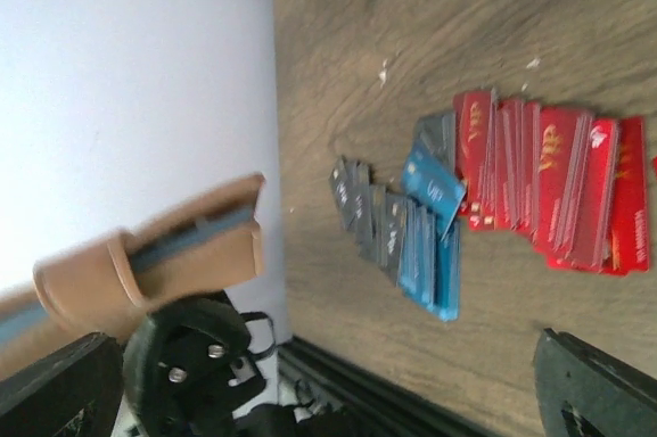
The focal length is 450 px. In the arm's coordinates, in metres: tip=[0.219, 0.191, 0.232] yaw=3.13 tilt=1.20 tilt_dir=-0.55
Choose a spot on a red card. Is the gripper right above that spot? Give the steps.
Red card: at (592, 220)
Going straight down, the gripper lands: right of the image
Offset right in the image ≈ -0.086 m
Offset up in the image ≈ 0.031 m
Image right, in the arm's axes = (cos(yaw), sin(yaw)) = (cos(3.13), sin(3.13)) = (-1.000, 0.012)
Image up, in the arm's axes = (-sin(yaw), cos(yaw)) = (-0.012, -1.000)
Move = offset right × image right + offset up × image up = -0.086 × (-1.000, 0.012) + 0.031 × (-0.012, -1.000) = (0.086, -0.032) m
Target = tip + move = (0.219, 0.191) + (0.086, -0.032) = (0.305, 0.159) m
Length of the move = √(0.086² + (-0.032)²) = 0.092 m
Lined up (within 0.02 m)? 0.092 ≥ 0.02, so no
